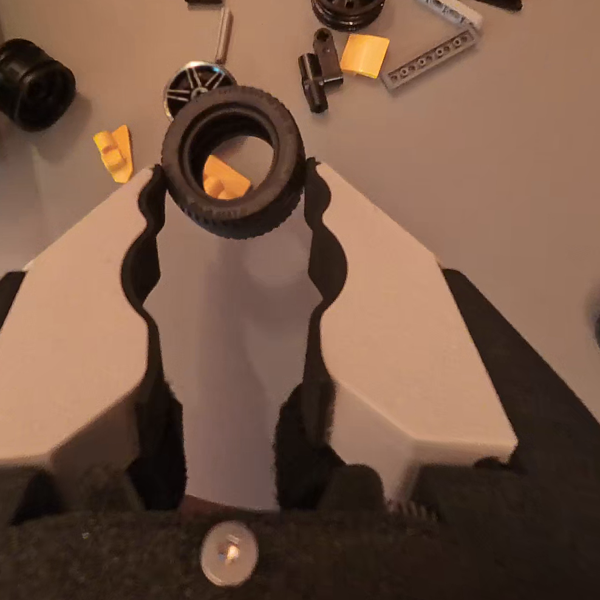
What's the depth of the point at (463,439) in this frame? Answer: 0.072 m
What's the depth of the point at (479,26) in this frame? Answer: 0.188 m
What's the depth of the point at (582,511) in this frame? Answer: 0.067 m
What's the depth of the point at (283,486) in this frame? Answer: 0.195 m
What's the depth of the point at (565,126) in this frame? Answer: 0.195 m
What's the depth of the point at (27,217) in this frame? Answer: 0.190 m
